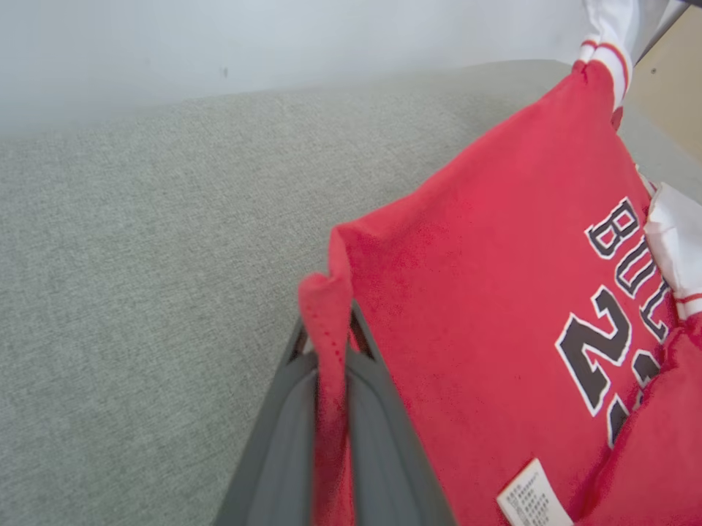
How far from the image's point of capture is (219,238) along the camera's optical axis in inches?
7.38

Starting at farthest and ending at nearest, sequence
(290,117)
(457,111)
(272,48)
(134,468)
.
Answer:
1. (272,48)
2. (457,111)
3. (290,117)
4. (134,468)

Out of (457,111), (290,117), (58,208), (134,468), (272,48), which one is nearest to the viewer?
(134,468)

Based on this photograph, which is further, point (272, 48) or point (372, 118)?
point (272, 48)

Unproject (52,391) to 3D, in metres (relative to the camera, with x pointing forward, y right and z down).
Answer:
(0.128, -0.114, 0.050)

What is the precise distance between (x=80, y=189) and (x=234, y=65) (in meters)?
0.315

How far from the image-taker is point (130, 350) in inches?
5.68

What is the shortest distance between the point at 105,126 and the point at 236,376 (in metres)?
0.192

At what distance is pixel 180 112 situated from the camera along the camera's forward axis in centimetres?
24.6

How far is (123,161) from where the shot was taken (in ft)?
0.672

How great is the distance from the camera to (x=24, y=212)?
0.168 m

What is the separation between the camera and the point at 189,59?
0.388 m

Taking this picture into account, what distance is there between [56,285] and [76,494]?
87 millimetres

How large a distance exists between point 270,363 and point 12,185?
0.172m

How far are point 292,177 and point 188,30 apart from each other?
270mm

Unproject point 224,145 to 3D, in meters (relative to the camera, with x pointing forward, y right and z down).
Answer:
(0.237, -0.086, -0.080)

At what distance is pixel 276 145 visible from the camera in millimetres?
249

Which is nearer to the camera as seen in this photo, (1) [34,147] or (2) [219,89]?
(1) [34,147]

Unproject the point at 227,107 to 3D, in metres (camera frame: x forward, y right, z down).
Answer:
(0.264, -0.093, -0.119)

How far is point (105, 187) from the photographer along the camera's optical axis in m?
0.190

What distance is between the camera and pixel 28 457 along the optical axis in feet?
0.379

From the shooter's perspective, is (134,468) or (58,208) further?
(58,208)

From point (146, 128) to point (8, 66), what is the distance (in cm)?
21.4
